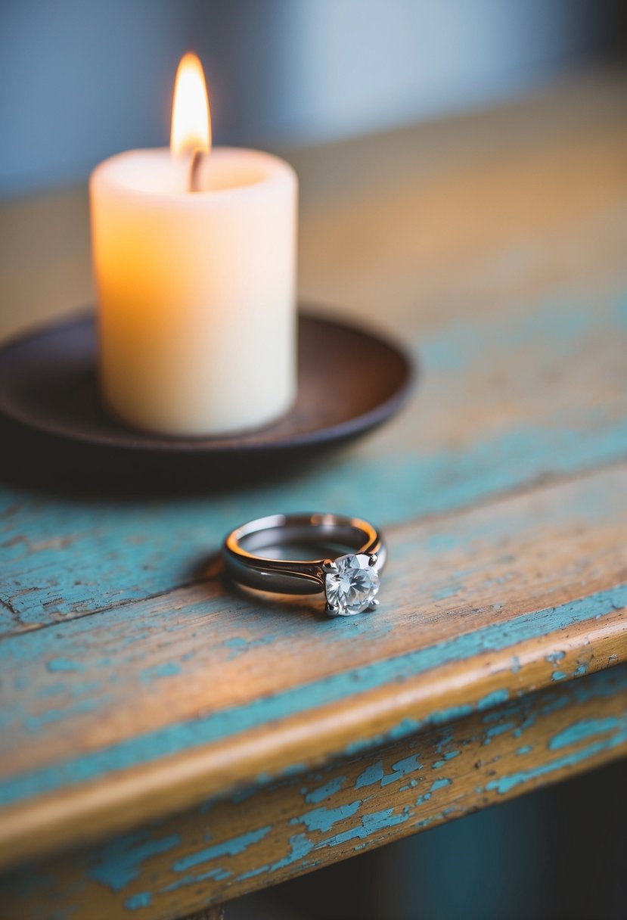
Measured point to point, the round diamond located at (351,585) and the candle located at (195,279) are 5.4 centimetres apart.
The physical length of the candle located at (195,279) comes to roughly 5.6 centimetres.
